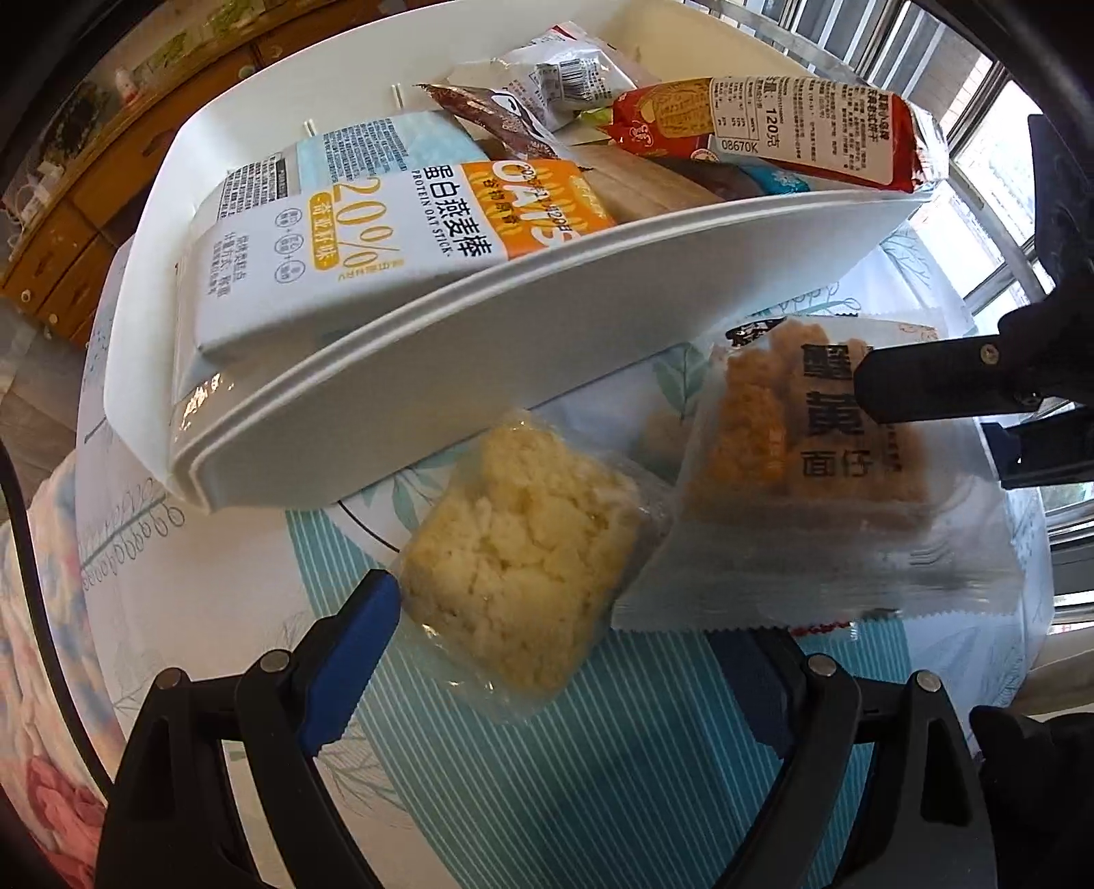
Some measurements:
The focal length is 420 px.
The real-world width of the snack at (511, 572) is close to 2.2 in.
The snack at (511, 572) has a depth from the camera of 4.3 in.
